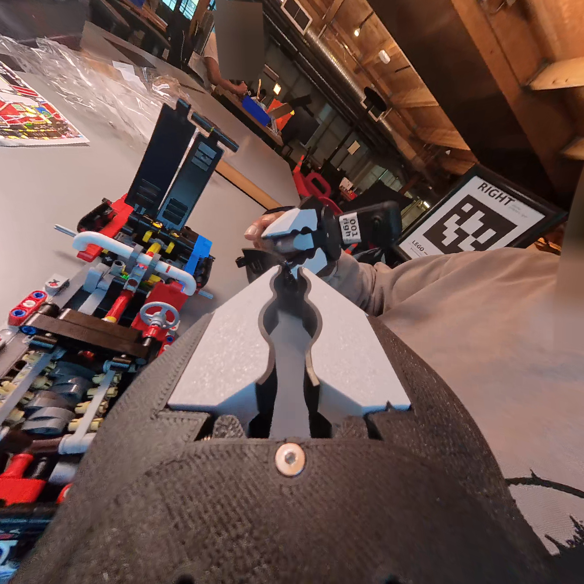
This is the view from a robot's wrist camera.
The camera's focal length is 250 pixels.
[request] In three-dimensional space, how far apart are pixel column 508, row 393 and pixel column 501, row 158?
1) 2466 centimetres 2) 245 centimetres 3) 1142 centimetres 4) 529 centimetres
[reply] 4
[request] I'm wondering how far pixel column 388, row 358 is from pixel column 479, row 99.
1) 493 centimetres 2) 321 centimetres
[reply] 1
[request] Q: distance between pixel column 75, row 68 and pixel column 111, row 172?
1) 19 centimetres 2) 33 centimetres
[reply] 1
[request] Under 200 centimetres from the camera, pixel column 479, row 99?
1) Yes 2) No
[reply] 2
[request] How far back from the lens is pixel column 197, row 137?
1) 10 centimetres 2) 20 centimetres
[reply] 2
